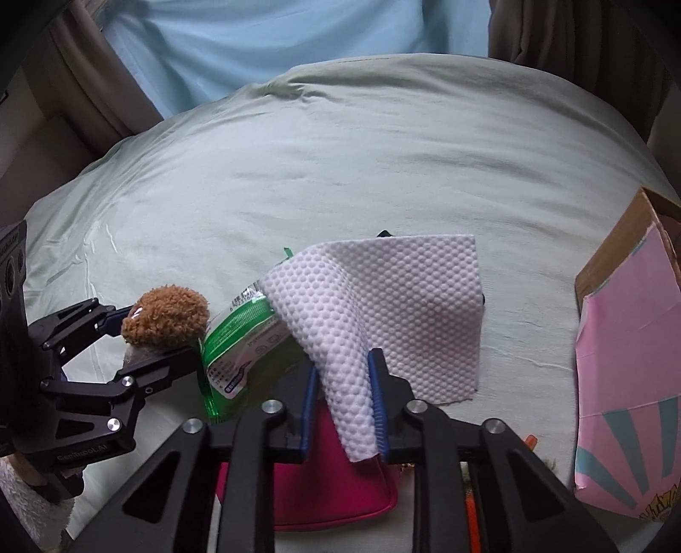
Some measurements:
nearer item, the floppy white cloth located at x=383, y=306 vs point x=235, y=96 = floppy white cloth located at x=383, y=306
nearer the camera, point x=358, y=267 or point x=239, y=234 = point x=358, y=267
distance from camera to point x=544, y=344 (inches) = 5.1
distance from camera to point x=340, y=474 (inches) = 3.6
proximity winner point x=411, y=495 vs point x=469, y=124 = point x=411, y=495
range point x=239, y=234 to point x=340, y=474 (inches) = 8.0
